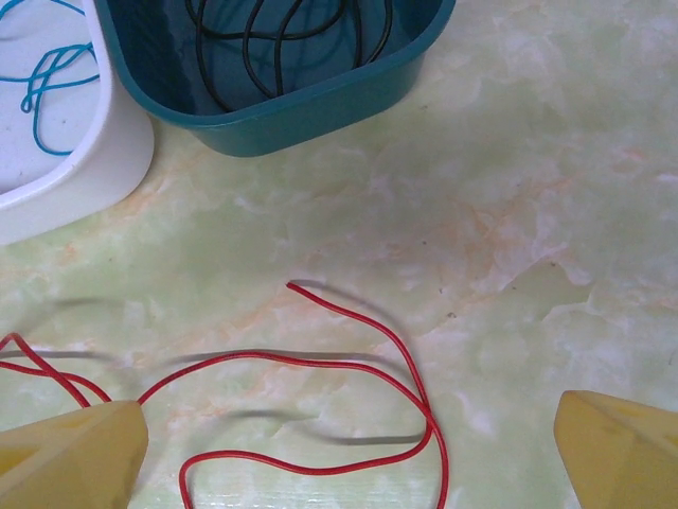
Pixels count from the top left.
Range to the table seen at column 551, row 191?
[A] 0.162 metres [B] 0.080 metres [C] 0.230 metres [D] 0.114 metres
C

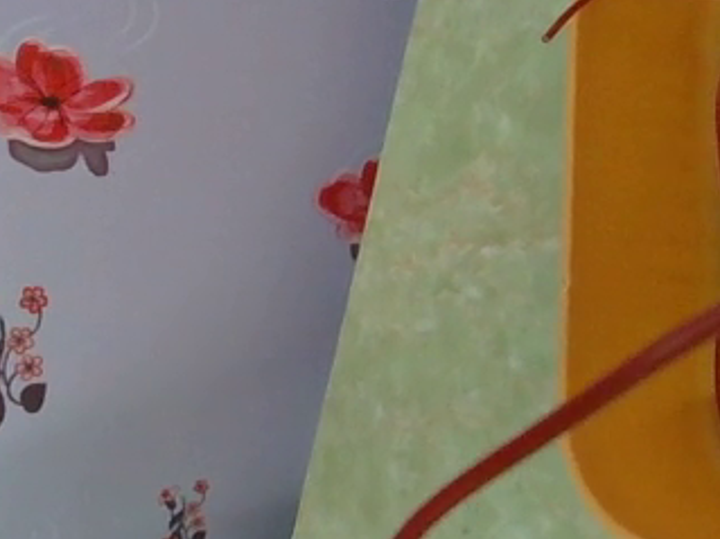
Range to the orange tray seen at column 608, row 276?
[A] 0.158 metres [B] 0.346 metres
B

